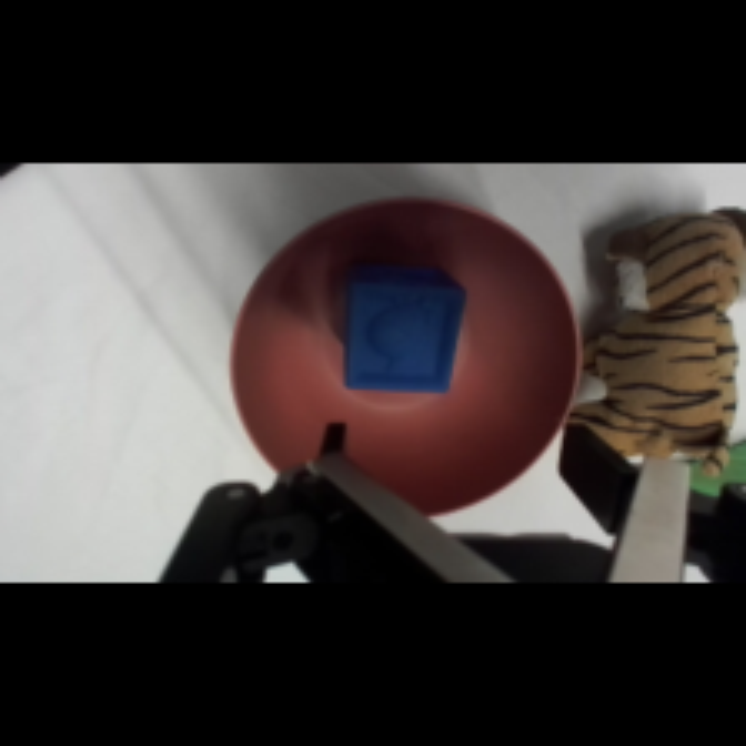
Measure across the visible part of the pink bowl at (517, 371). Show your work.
Physical size ~ 16.8 cm
Edges: (248, 299), (569, 399)
Apparent size = sqrt((569 - 248)**2 + (399 - 299)**2) = 336 px
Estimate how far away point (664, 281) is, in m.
0.193
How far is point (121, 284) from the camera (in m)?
0.237
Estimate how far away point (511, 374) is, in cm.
23.9
